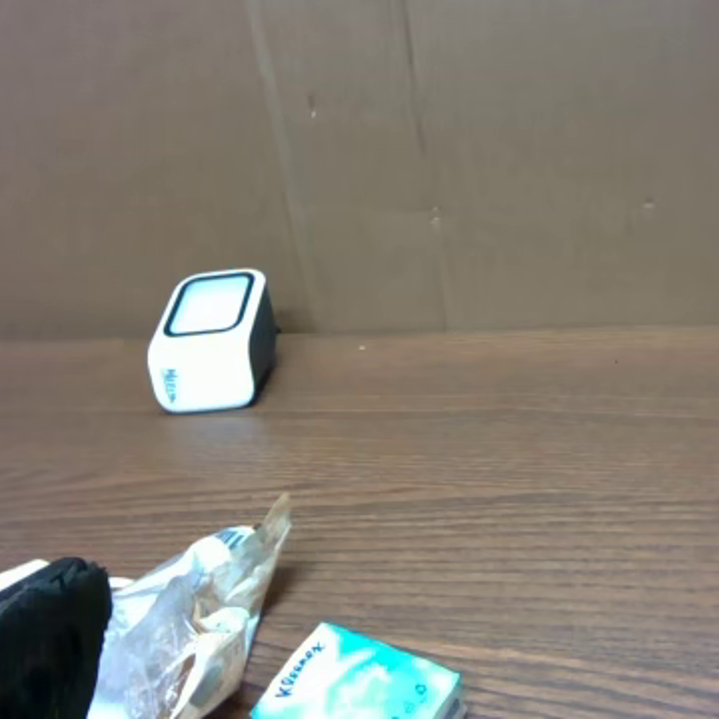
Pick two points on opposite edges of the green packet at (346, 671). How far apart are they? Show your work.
Physical size ≈ 7.5 cm
Endpoints: (280, 671), (454, 671)
Size in the image = 454 − 280 = 174 px
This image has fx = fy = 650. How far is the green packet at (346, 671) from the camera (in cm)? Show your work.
Depth = focal length × physical size ÷ size in the image = 650 × 7.5 ÷ 174 = 28.0 cm
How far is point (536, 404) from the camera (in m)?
0.50
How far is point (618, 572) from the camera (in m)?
0.34
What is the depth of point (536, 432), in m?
0.47
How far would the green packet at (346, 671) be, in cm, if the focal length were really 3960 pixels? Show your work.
Depth = focal length × physical size ÷ size in the image = 3960 × 7.5 ÷ 174 = 170.7 cm
